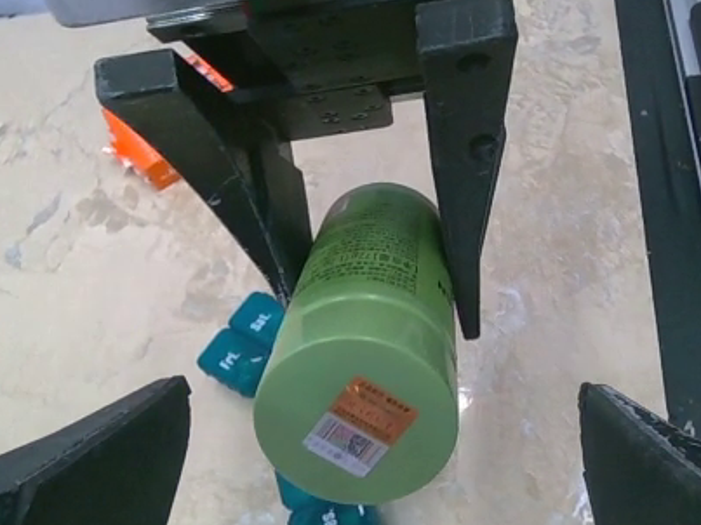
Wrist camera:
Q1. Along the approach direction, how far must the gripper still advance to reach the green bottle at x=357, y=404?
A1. 0.6 centimetres or so.

